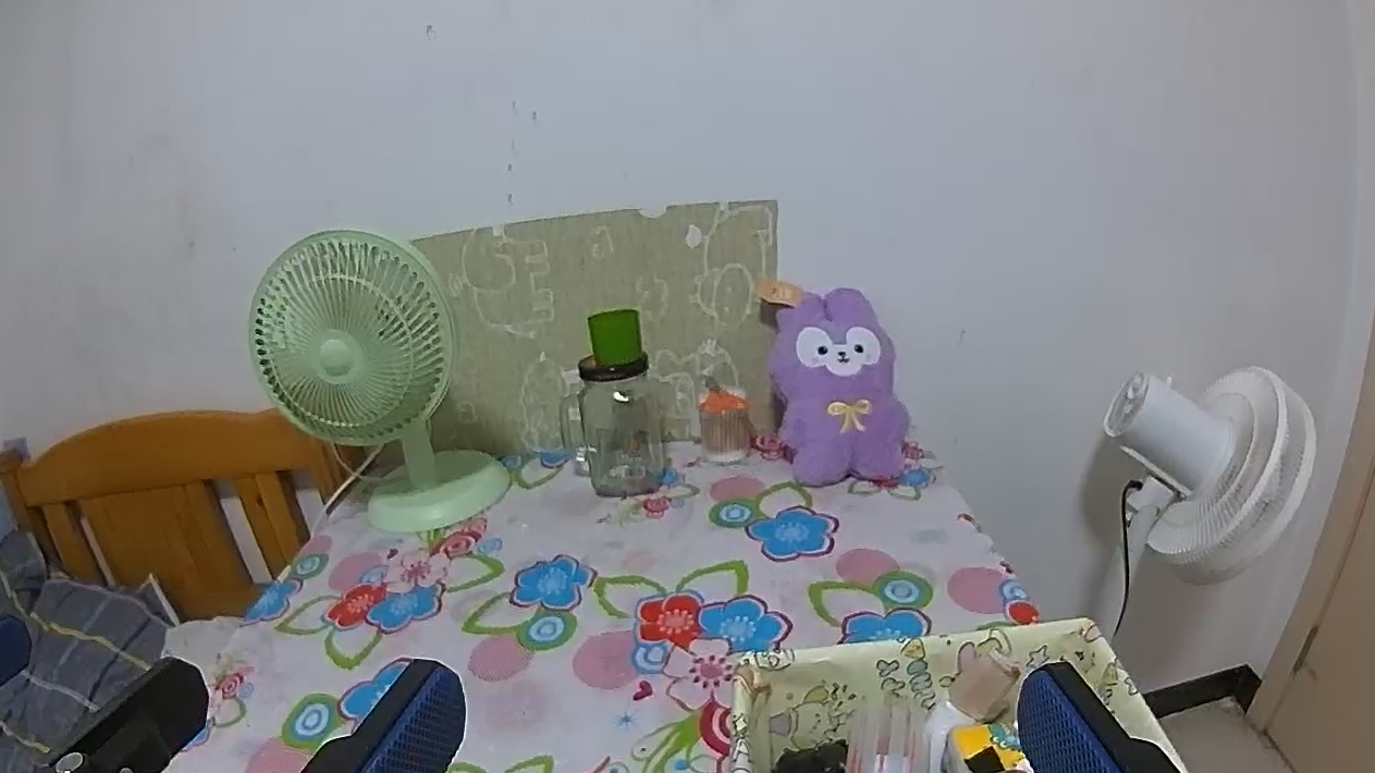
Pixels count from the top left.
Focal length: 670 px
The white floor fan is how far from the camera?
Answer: Maybe 64.6cm.
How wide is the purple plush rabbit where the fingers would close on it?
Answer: Probably around 11.7cm.
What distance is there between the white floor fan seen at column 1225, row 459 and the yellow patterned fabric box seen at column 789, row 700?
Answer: I get 65.1cm.
